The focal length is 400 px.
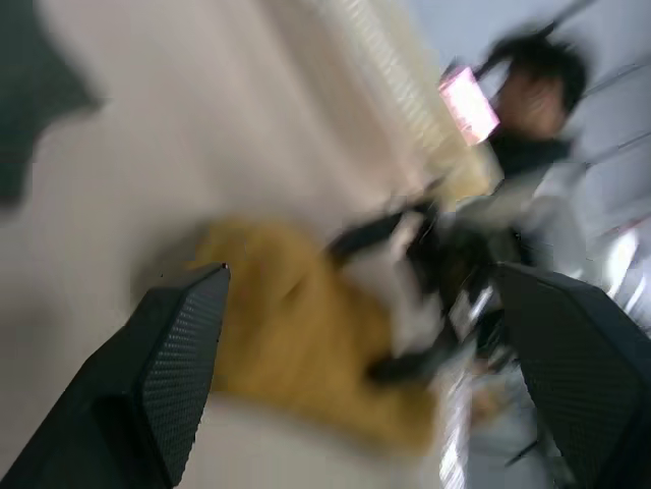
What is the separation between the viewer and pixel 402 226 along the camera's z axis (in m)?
0.22

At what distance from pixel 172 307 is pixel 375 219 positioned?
0.520 feet

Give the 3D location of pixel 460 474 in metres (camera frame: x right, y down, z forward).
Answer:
(0.087, 0.147, 0.259)

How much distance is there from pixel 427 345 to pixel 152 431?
177 millimetres

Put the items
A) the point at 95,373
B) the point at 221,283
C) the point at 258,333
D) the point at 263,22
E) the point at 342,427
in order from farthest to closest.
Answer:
1. the point at 263,22
2. the point at 342,427
3. the point at 258,333
4. the point at 221,283
5. the point at 95,373

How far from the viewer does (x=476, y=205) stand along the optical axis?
22.3 cm

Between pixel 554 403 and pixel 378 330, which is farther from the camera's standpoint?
pixel 378 330

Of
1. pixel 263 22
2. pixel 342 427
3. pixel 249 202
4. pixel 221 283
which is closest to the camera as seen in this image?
pixel 221 283

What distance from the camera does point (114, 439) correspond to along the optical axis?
57 mm

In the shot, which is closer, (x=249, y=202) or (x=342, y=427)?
(x=342, y=427)

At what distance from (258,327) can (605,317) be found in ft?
0.34

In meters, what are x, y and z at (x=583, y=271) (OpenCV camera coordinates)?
(0.113, 0.010, 0.174)

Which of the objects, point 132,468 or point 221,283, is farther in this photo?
point 221,283

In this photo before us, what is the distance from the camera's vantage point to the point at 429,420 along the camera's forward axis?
219mm

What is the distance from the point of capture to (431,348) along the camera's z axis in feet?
0.70

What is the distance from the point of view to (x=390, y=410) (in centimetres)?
20.5

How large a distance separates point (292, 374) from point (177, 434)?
8.5cm

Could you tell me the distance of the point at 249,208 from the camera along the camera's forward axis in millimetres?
202

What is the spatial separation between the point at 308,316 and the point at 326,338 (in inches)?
0.65

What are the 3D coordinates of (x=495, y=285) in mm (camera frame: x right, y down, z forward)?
(44, 10, 103)

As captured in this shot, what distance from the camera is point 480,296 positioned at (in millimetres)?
216

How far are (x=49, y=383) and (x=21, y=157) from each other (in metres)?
0.06

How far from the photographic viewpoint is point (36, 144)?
0.390 ft
